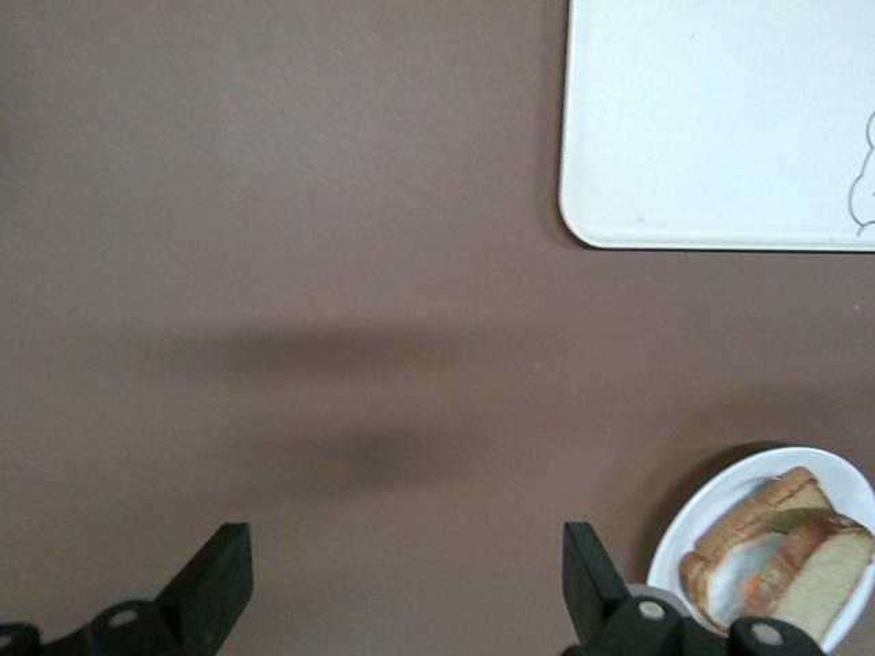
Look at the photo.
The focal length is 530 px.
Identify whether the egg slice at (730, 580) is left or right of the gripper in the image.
right
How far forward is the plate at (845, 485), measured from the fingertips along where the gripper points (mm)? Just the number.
255
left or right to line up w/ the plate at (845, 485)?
right
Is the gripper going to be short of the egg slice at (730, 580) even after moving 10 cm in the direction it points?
Yes
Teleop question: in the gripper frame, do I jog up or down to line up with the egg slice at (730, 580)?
down
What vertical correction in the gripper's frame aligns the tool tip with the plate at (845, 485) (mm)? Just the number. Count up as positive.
-83
